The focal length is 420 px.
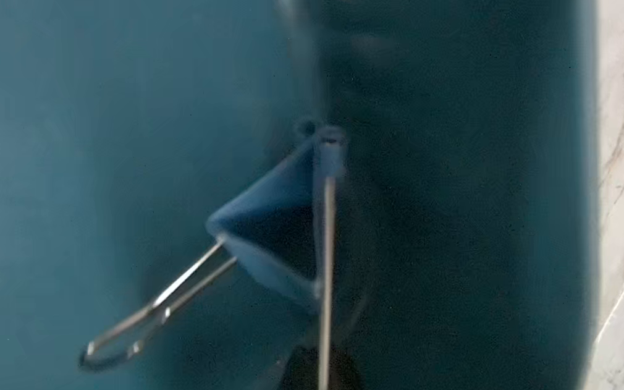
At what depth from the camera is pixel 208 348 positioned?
120mm

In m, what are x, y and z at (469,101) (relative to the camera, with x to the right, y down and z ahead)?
(0.029, -0.017, 0.075)

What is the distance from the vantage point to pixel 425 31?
0.244 ft

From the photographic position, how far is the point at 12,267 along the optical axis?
8.9 cm

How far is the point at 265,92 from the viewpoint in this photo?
101 millimetres

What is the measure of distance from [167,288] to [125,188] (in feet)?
0.089

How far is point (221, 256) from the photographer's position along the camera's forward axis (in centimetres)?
11.2

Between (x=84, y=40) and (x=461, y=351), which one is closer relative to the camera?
(x=84, y=40)

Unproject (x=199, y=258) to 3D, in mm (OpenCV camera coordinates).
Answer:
(-28, 14, 109)

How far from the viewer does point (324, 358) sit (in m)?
0.093

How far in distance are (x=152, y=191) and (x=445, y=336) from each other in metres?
0.082

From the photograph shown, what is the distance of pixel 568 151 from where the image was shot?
0.214ft

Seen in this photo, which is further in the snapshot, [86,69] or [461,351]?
[461,351]

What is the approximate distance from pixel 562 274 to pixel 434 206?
0.098 feet

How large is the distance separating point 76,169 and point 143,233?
0.066ft

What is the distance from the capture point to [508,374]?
103 millimetres

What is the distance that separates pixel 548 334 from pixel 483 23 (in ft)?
0.210

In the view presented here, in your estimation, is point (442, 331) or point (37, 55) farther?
point (442, 331)

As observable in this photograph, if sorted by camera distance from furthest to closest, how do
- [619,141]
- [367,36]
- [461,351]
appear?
[619,141] → [461,351] → [367,36]

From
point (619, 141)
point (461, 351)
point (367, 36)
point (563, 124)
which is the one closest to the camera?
point (563, 124)

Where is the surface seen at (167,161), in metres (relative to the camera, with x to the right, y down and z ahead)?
(-0.033, -0.008, 0.096)

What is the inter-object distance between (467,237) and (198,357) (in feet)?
0.250

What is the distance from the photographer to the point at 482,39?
0.066m
